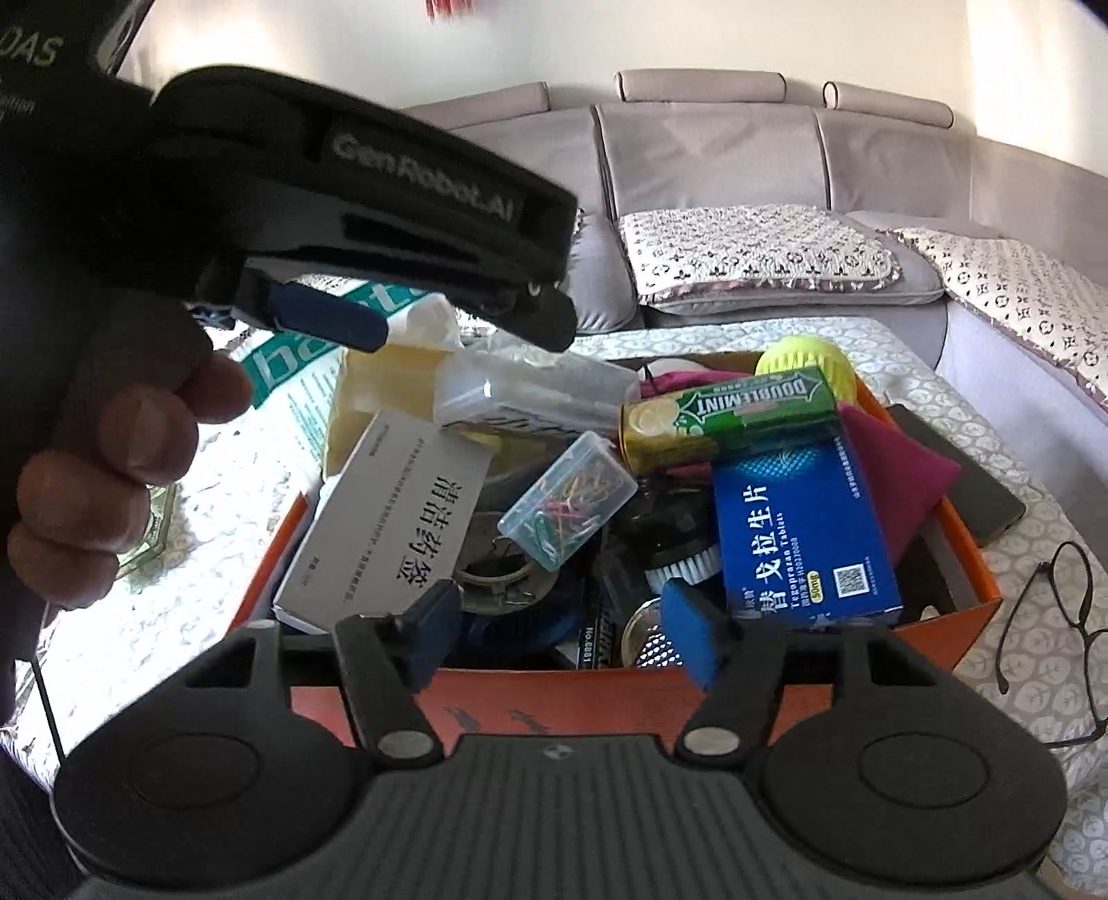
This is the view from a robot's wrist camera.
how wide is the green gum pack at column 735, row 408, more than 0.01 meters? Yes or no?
Yes.
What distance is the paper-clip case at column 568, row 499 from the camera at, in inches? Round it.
About 6 inches.
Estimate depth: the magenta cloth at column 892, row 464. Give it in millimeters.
About 135 millimeters.
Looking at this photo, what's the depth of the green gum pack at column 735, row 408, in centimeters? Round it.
About 14 centimeters.
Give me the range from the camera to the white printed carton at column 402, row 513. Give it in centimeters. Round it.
About 15 centimeters.
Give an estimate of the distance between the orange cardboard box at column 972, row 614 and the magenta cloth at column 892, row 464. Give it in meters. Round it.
About 0.05 meters.
